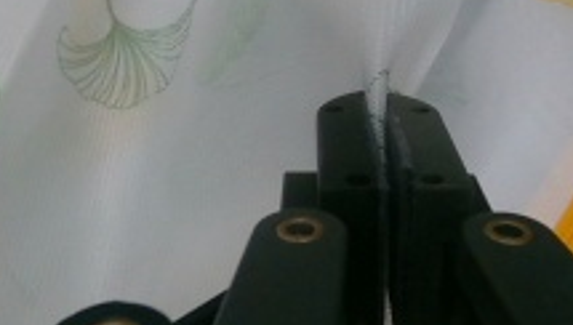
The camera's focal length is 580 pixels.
Of the point at (35, 19) and the point at (446, 235), the shallower in depth is the point at (446, 235).
The range from the camera to the point at (366, 166) is 92 millimeters.
Between the point at (387, 195) and the point at (113, 41), the lens is nearest to the point at (387, 195).
